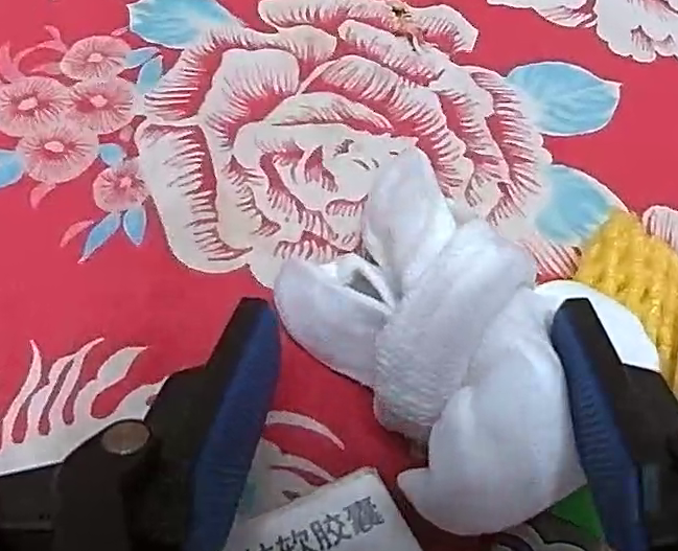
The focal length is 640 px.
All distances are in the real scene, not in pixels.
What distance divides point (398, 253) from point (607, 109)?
110mm

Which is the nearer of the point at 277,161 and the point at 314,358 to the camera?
the point at 314,358

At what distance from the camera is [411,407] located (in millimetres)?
117

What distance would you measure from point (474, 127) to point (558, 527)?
0.369ft

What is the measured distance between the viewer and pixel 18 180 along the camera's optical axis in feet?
0.521

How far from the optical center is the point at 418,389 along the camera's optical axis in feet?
0.376

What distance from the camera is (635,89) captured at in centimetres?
19.4

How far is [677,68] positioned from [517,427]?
0.169m

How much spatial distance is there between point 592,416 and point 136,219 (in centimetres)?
11.7

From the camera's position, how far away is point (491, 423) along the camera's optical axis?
0.104 meters

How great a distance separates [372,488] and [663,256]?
8.8cm

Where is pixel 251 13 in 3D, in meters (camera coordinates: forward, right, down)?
(0.193, -0.030, -0.083)

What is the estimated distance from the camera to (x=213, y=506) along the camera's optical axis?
0.284 ft

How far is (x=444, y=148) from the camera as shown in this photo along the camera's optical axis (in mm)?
175

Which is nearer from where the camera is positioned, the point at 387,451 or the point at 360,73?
the point at 387,451

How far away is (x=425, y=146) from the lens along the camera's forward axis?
175mm

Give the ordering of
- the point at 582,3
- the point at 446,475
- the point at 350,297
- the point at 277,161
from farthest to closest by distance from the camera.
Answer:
the point at 582,3 > the point at 277,161 > the point at 350,297 > the point at 446,475

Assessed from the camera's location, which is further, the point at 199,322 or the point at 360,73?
the point at 360,73

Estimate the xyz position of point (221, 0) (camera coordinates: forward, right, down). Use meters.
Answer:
(0.194, -0.040, -0.088)

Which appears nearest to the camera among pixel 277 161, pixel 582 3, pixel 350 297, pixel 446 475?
pixel 446 475

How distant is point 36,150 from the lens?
0.536 feet

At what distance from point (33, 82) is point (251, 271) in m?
0.092

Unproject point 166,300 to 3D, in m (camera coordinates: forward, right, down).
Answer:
(0.149, -0.041, 0.007)
